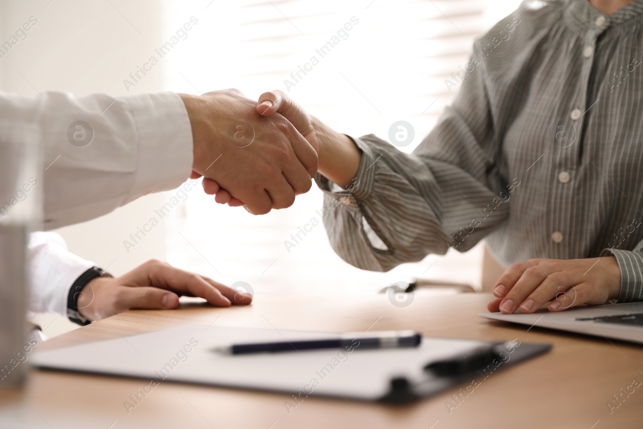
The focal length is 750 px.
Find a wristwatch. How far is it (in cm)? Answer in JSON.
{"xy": [76, 294], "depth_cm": 78.5}
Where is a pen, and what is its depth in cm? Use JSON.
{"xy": [333, 342], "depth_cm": 52.1}
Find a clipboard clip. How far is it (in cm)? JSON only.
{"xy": [466, 361], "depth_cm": 47.9}
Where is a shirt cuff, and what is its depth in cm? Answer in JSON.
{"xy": [165, 131], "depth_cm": 67.4}
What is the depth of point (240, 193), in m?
0.80
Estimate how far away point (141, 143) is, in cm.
65.7
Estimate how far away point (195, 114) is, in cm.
71.4
